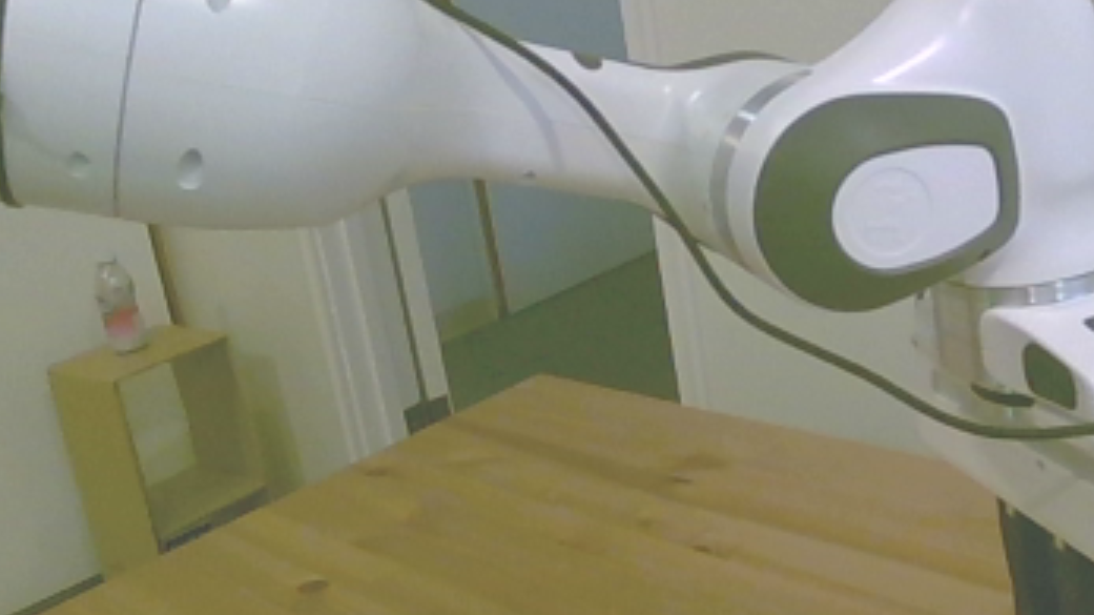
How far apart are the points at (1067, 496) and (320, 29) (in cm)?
36.0
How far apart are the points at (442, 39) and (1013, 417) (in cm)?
30.4
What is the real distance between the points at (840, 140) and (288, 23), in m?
0.19
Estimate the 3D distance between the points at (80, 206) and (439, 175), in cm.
14.3
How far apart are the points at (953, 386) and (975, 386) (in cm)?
5.4
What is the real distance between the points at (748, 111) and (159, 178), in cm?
22.0
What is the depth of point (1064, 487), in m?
0.54
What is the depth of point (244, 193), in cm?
39.4
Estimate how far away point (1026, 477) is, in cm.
57.1
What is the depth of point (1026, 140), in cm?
49.7
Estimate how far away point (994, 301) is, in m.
0.52
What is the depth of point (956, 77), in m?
0.48
